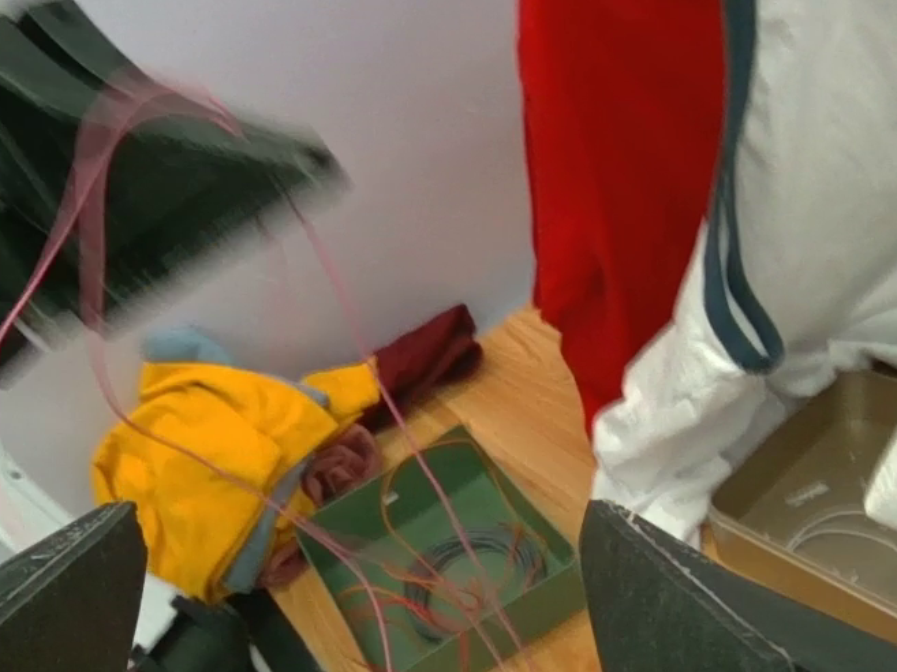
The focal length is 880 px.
> I need the width of the green tray.
About 19.5 cm.
> Depth to the green tray, please.
The depth is 66.4 cm.
